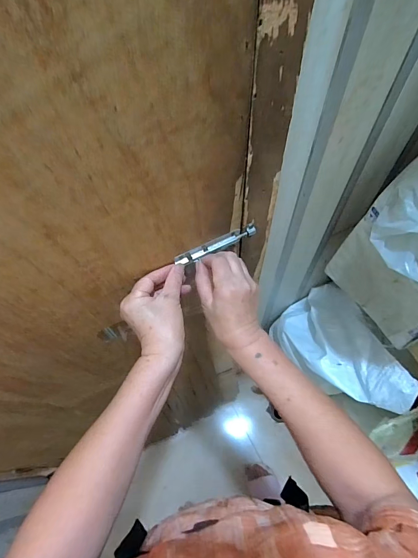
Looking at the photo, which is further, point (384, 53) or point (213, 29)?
point (384, 53)

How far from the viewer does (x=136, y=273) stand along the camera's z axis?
1.330 feet

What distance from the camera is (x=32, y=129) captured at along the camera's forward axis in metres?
0.213

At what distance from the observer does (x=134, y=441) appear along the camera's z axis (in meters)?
0.343

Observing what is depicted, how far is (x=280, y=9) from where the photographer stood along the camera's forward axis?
0.230m

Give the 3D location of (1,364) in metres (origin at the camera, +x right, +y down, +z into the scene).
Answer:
(-0.264, 0.109, 0.422)

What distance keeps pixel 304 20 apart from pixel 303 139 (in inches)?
5.15

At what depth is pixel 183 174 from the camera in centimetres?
30.9

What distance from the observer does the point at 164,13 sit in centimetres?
19.6

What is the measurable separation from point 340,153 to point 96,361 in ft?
1.649

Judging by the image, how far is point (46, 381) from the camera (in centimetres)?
53.2

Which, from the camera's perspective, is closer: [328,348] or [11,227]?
[11,227]

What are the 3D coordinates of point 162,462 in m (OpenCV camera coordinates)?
(-0.168, 0.667, 1.195)

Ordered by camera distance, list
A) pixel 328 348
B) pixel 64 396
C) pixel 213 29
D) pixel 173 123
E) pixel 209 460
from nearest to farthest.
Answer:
pixel 213 29
pixel 173 123
pixel 64 396
pixel 328 348
pixel 209 460

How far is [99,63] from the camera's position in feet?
0.659

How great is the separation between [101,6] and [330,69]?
0.221m

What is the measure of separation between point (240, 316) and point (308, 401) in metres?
0.120

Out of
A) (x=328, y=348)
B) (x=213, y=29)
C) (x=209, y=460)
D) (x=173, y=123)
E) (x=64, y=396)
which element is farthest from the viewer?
(x=209, y=460)

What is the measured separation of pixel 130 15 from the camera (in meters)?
0.189

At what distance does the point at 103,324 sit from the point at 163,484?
97.8cm

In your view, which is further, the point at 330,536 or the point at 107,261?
the point at 107,261

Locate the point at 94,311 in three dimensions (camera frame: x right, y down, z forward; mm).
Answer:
(-150, 43, 431)

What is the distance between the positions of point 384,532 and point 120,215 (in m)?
0.357
